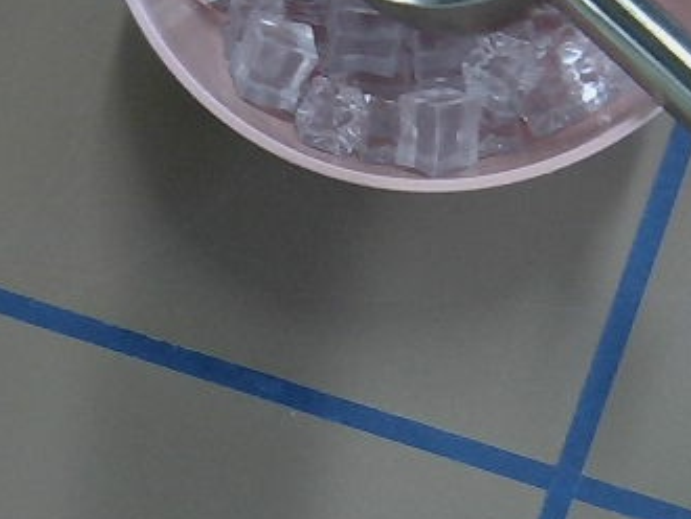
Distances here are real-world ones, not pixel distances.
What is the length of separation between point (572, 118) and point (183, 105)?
0.15 metres

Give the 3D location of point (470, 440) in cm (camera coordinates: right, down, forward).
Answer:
(4.8, 7.0, 37.2)

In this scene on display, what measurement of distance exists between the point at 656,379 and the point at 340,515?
13.3cm

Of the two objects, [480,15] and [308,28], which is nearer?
[480,15]

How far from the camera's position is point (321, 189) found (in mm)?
379

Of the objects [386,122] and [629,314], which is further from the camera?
[629,314]

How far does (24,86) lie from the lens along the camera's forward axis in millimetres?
387

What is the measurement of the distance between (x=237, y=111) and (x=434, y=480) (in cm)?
16.5

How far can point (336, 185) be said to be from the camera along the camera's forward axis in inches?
14.93

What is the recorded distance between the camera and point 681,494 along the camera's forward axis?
0.37 metres

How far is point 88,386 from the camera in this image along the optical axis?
0.38 metres

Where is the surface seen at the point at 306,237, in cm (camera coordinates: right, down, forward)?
(-1.5, -0.8, 37.9)

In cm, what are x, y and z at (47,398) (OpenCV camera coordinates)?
(-11.9, 5.5, 38.1)

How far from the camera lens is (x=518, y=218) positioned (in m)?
0.38

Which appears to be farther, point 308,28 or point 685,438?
point 685,438

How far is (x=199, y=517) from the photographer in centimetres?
37.6

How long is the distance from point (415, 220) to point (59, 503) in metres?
0.18

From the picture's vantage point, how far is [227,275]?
0.38 m

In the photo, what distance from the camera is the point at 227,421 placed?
37.7 centimetres

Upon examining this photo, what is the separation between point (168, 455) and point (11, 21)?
18.2 cm

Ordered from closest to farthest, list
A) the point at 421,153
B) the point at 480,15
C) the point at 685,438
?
the point at 480,15, the point at 421,153, the point at 685,438

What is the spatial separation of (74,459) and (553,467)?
0.19 meters

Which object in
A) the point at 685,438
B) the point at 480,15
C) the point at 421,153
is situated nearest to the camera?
the point at 480,15
